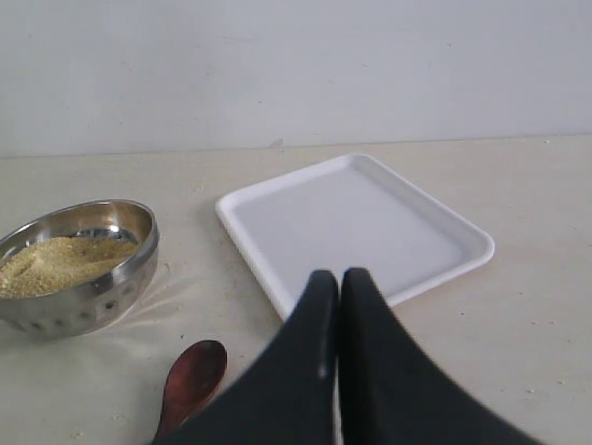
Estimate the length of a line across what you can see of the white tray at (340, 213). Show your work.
Actual size: about 19.8 cm
Opposite edges: (251, 269), (443, 205)
Size in the image = sqrt((443 - 251)^2 + (269 - 205)^2) = 202 px
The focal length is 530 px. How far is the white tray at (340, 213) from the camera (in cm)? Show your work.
Depth = focal length * actual size / size in the image = 530 * 19.8 / 202 = 52.0 cm
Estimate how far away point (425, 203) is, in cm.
54.2
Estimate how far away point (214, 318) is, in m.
0.43
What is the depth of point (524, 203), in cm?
53.3
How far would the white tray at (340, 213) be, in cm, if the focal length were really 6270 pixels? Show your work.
Depth = focal length * actual size / size in the image = 6270 * 19.8 / 202 = 614.6 cm
